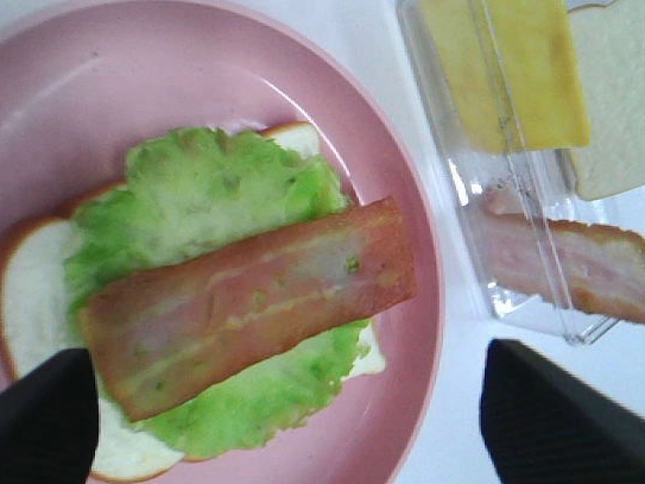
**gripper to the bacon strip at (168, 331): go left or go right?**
Looks like left.

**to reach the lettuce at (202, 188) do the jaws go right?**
no

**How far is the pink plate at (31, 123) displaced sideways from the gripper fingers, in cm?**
For the pink plate at (31, 123): 8.2 cm to the left.

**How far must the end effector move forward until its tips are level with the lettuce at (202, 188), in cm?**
9.5 cm along the approach axis.

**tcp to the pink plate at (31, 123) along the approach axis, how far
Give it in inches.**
Still 3.7 in.

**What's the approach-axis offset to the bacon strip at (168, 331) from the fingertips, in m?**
0.063 m or so.

